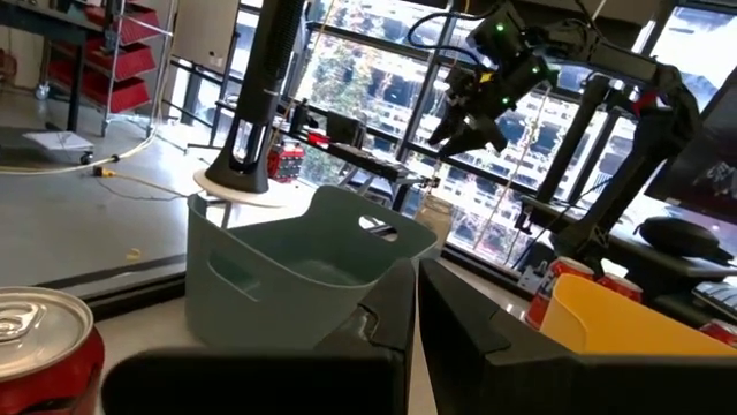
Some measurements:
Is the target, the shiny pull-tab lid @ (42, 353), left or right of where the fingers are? left
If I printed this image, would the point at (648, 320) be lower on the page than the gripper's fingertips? yes
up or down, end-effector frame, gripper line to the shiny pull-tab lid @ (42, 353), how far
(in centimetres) down 3.7
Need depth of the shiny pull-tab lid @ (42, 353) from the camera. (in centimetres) 13.1
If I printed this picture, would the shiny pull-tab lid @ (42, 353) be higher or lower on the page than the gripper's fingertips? lower
